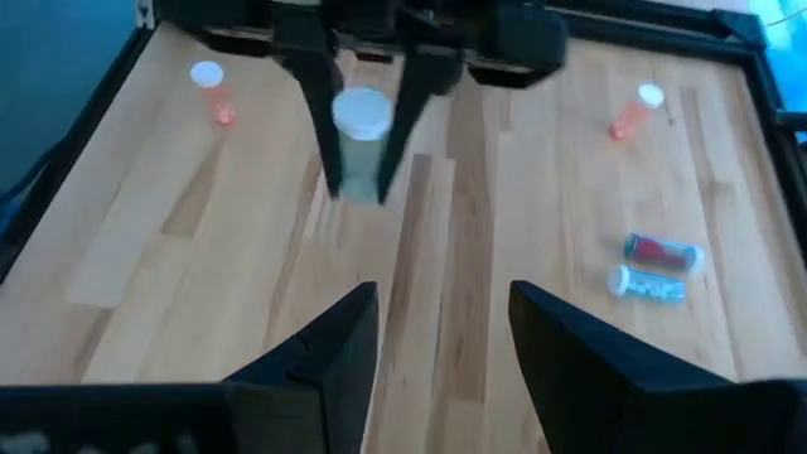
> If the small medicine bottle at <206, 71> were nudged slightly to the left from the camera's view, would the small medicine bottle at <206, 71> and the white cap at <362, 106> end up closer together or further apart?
further apart
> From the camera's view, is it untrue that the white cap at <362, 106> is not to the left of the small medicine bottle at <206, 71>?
no
